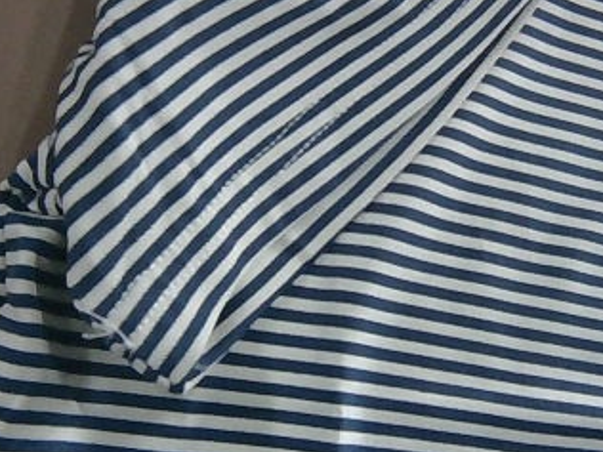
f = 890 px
What's the camera depth reading for the surface at (462, 451) in centimeters? Number only. -> 23.4
please estimate depth for the folded sleeve at pixel (310, 117)
Give it in centimeters. Number only. -> 23.0
camera to the surface at (481, 447) distance pls
Give it in centimeters. Number only. -> 23.6
I wonder if the surface at (37, 178) is further away from the camera than the surface at (567, 273). Yes or no? -> No
the depth at the surface at (468, 210) in centimeters? Number only. -> 24.6
In this picture, how far from the camera is the surface at (208, 323) in centimeters? Number only. -> 20.8
